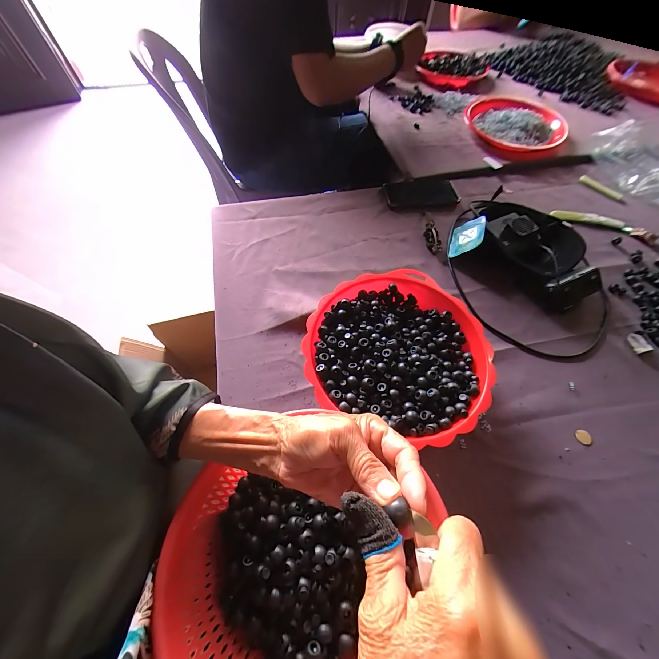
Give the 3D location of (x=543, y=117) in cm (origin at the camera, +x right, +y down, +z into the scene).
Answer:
(55.0, -54.4, 71.4)

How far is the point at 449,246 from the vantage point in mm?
550

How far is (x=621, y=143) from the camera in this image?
709mm

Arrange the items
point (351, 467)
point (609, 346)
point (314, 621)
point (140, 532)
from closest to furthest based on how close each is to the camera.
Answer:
point (351, 467) → point (140, 532) → point (314, 621) → point (609, 346)

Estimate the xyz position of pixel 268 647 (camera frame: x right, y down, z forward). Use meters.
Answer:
(-0.056, 0.292, 0.255)

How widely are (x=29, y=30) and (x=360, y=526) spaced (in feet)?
8.773

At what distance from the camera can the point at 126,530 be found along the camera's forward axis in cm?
21.9

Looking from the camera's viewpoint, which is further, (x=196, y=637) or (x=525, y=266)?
(x=525, y=266)

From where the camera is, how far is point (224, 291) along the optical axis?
1.610 feet

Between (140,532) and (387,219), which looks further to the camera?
(387,219)

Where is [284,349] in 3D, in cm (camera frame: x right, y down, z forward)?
(-7.2, 3.2, 44.4)

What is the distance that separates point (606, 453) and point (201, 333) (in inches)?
31.71

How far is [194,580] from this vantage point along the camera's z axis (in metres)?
0.265

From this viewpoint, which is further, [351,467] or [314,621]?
[314,621]

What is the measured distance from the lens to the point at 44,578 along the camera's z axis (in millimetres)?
154

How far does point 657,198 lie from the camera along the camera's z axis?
2.035 feet

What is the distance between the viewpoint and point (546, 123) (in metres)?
0.706

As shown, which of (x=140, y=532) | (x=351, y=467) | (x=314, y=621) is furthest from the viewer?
(x=314, y=621)

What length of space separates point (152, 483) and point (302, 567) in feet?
0.542

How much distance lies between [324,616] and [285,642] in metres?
0.039

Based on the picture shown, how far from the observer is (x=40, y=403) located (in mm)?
184

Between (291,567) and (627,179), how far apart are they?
3.421 feet

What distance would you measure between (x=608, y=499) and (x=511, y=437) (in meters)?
0.126
